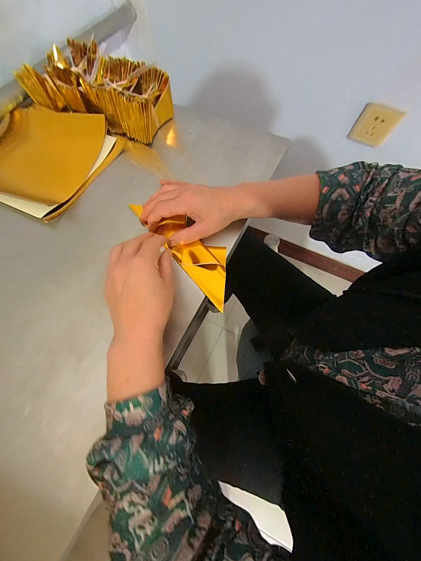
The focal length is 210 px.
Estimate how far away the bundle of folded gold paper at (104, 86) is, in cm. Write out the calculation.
Endpoints: (23, 65), (170, 120)
Real size ≈ 31.5 cm
Size in the image = √((170 − 23)² + (120 − 65)²) = 157 px
Depth = focal length × real size / size in the image = 210 × 31.5 / 157 = 42.1 cm
